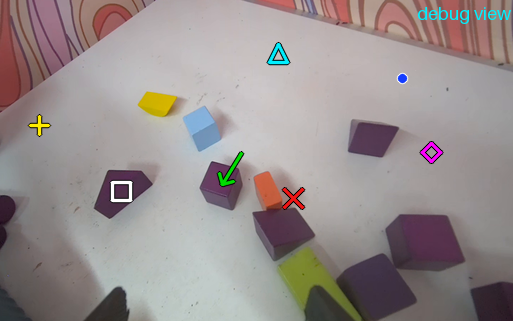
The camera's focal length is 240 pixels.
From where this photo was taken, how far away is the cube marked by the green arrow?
The camera is 21.9 cm from the cube marked by the green arrow.

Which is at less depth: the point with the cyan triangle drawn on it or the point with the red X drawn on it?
The point with the red X drawn on it, I think.

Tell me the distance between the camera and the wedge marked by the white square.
23.2 cm from the camera.

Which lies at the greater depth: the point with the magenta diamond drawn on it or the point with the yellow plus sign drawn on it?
That's the point with the yellow plus sign drawn on it.

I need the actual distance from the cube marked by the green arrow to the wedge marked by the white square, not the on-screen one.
About 11.0 cm.

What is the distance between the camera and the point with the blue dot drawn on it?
Roughly 30.9 cm from the viewpoint.

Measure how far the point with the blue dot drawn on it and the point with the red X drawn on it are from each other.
Best guess: 19.0 cm.

